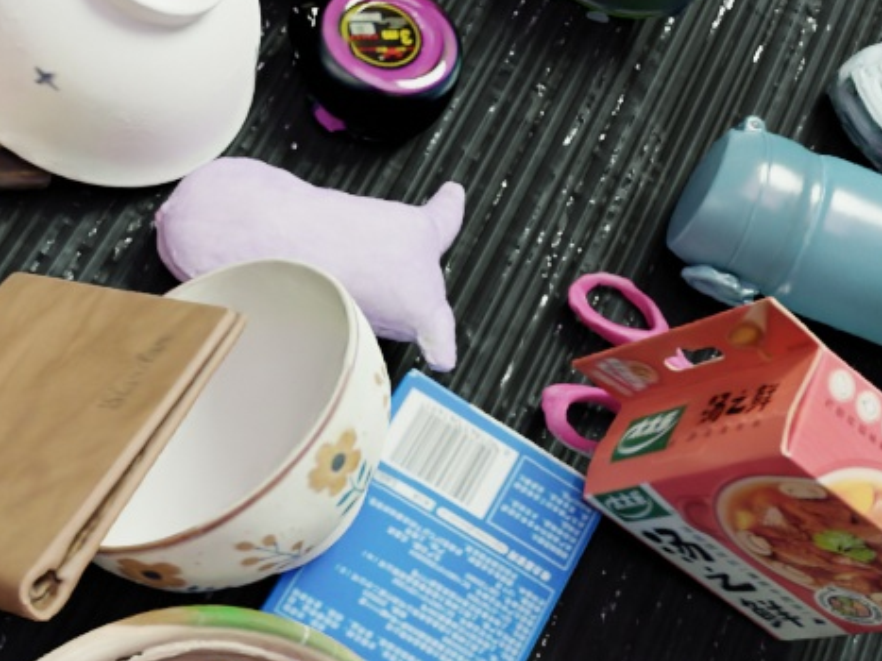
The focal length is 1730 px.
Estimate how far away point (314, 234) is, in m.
0.588
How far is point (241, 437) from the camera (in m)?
0.520
